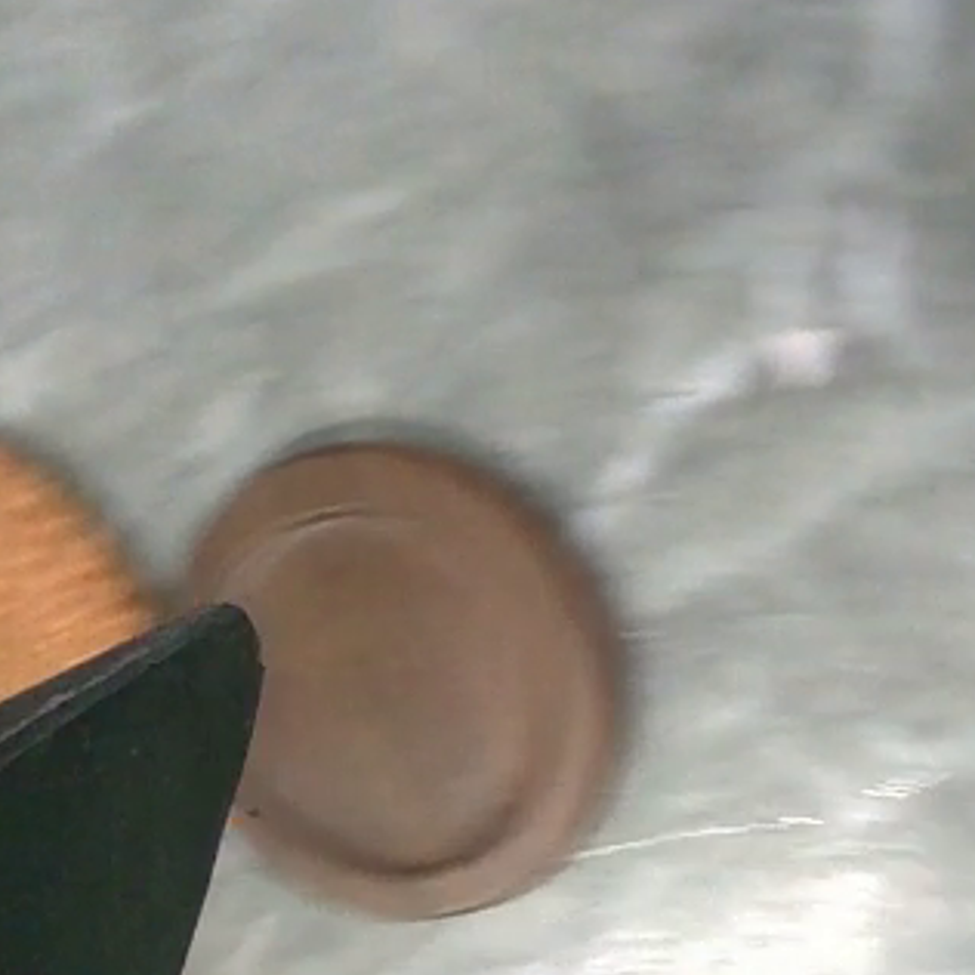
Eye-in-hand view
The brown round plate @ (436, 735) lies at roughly 24.4 centimeters from the camera.
